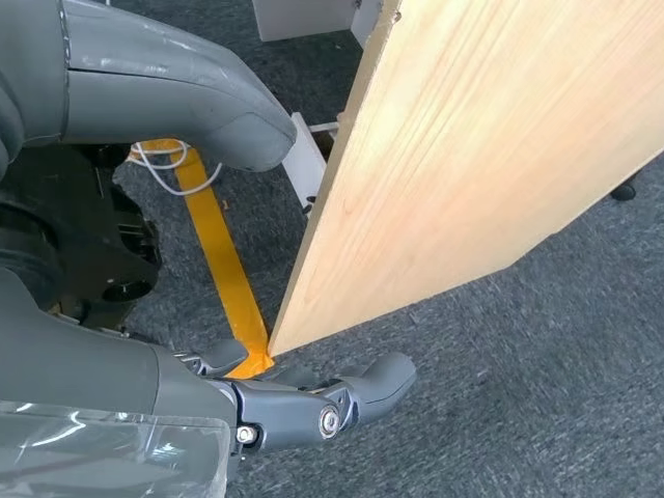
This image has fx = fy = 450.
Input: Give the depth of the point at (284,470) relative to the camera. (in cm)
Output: 71.5 cm
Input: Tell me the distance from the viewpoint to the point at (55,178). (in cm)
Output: 30.3 cm
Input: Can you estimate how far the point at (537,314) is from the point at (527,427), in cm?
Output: 23.9 cm
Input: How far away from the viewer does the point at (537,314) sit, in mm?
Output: 972 mm
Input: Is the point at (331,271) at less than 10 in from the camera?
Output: No
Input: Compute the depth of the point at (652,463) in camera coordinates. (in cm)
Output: 87.3 cm
